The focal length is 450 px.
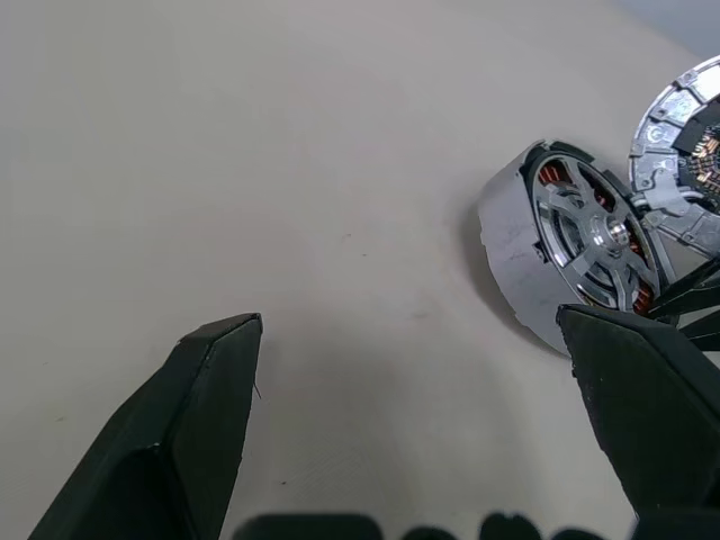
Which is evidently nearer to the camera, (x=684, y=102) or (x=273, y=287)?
(x=273, y=287)

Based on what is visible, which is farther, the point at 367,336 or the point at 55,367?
the point at 367,336

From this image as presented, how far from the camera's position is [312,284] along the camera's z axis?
14.4cm

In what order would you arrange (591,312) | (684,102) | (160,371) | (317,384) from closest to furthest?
1. (160,371)
2. (591,312)
3. (317,384)
4. (684,102)

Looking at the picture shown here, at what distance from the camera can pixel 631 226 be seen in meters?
0.192

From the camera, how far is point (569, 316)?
3.90 inches

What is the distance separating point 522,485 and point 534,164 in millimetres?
113

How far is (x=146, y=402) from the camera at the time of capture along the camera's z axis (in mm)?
65

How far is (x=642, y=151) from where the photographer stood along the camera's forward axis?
0.197 metres

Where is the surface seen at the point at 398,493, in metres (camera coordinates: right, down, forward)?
(0.010, 0.058, 0.117)

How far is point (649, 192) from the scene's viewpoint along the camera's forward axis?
0.194 metres

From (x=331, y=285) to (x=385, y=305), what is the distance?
0.020 metres

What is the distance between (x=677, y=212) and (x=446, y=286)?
0.113 m

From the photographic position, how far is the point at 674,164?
190 millimetres

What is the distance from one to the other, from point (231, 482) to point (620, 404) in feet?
0.235

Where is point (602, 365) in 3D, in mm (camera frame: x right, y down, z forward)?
(47, 18, 86)

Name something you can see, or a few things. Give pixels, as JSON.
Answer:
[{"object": "segmented ring", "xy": [675, 107]}]

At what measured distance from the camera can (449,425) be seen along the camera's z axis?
0.134 m
